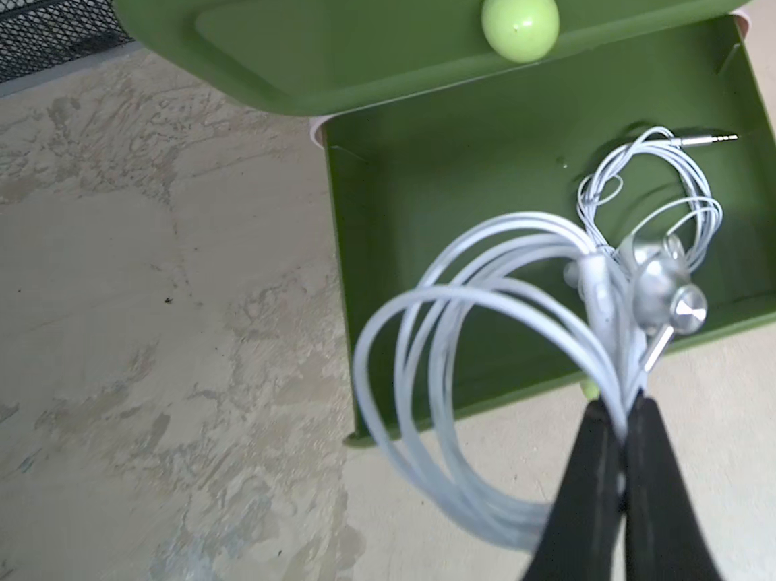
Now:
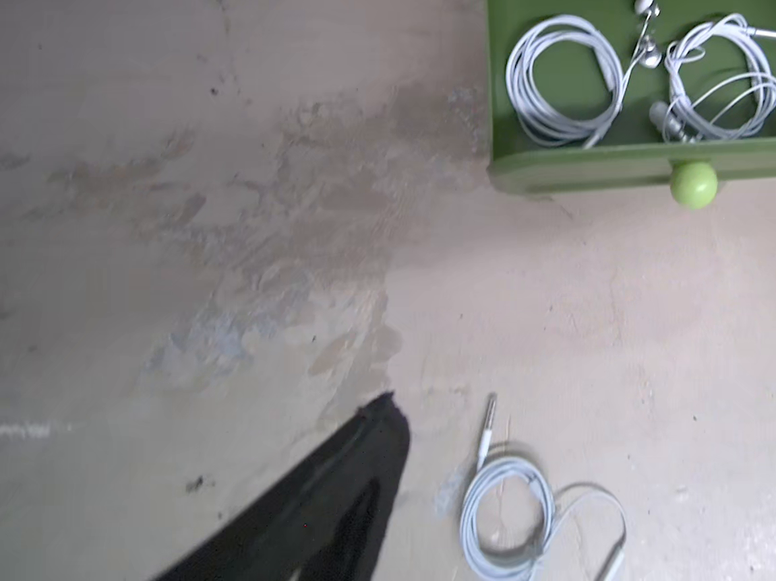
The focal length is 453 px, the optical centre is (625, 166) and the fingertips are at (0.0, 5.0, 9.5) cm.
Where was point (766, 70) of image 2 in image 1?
[704, 187]
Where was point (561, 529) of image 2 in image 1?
out of view
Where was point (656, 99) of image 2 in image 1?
[567, 260]
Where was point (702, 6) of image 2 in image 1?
[618, 121]
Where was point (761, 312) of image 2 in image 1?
[758, 440]
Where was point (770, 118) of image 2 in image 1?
[713, 242]
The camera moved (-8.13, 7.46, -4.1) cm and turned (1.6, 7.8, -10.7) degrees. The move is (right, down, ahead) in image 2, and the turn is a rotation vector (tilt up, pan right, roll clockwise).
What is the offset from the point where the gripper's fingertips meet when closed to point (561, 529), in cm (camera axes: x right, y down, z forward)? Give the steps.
Match in image 1: out of view, so can't triangulate
Estimated depth ≈ 24.8 cm
Right of the camera ≈ -3.4 cm
Down from the camera ≈ 18.7 cm
From the fingertips = (right, down, depth) − fingertips = (-3.4, 18.7, 24.8) − (0.0, 5.0, 9.5) = (-3.4, 13.7, 15.3) cm
Would closing now pinch that exact spot? no
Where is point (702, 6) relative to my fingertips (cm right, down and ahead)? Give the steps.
Match in image 1: (618, 121)
Lens distortion: small
Without the rotation = (618, 121) rotated by (-1.6, -7.8, 10.7) degrees = (564, 127)
Parallax in x = 564 − 702 = -138 px
Pixels from centre = 564 − 625 = -61 px
Depth = (focal length × move right − pixels from centre × move ahead) ÷ parallax = (453 × (-8.13) − (-61) × (-4.1)) ÷ (-138) = (-3682.89 − 250.1) ÷ (-138) = -3932.99 ÷ (-138) = 28.5 cm
Right of the camera ≈ 4.9 cm
Down from the camera ≈ -9.5 cm
From the fingertips = (right, down, depth) − fingertips = (4.9, -9.5, 28.5) − (0.0, 5.0, 9.5) = (4.9, -14.5, 19.0) cm
Would closing now pinch that exact spot? no
